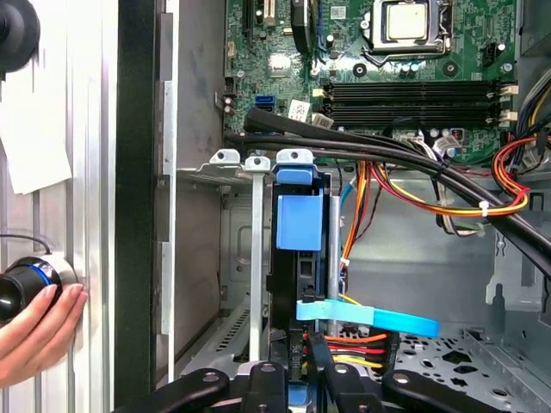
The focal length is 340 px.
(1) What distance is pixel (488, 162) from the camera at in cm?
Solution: 28.1 cm.
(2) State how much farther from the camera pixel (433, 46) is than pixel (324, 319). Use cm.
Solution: 11.8 cm.
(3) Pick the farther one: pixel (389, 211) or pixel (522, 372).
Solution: Pixel (389, 211).
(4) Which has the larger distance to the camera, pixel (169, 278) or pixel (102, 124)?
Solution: Pixel (102, 124).
